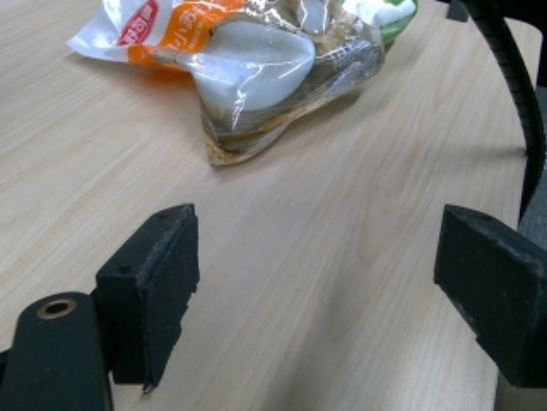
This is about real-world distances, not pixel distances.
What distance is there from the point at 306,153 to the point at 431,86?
13.2 cm

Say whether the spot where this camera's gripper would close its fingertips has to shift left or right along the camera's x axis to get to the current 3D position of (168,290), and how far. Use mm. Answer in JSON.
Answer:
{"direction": "left", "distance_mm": 36}

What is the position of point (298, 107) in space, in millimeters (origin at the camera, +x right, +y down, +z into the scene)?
(16, -62, 234)

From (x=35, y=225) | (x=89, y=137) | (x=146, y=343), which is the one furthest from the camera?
(x=89, y=137)

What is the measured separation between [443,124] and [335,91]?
0.274ft

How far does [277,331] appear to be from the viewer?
16.5cm

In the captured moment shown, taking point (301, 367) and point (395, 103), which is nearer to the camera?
point (301, 367)

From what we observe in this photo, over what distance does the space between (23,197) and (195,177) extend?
95 millimetres

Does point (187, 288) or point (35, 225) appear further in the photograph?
point (35, 225)

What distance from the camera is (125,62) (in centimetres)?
29.9

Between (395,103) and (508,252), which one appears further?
(395,103)

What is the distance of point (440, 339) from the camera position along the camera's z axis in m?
0.163

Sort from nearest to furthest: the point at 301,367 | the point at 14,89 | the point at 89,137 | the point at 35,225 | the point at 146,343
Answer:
the point at 146,343
the point at 301,367
the point at 35,225
the point at 89,137
the point at 14,89

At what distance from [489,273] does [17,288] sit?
0.635ft

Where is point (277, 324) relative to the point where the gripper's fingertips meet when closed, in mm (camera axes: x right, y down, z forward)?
(-11, 46, 53)

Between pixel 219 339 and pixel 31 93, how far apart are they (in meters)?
0.232

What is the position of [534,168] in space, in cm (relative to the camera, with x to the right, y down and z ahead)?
(17.2, -2.4, 23.7)

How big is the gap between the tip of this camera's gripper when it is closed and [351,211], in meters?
0.100

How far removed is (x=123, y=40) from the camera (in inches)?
11.49

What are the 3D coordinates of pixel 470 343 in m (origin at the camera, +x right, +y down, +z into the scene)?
(0.088, 0.061, 0.162)

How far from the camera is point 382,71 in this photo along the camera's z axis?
30.2 centimetres

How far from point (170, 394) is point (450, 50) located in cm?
34.6

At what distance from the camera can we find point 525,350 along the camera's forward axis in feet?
0.228

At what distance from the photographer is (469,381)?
0.498 feet

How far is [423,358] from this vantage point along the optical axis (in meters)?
0.158

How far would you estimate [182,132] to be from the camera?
248 millimetres

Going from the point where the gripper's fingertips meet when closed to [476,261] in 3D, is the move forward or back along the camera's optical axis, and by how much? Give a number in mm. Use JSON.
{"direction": "back", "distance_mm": 28}
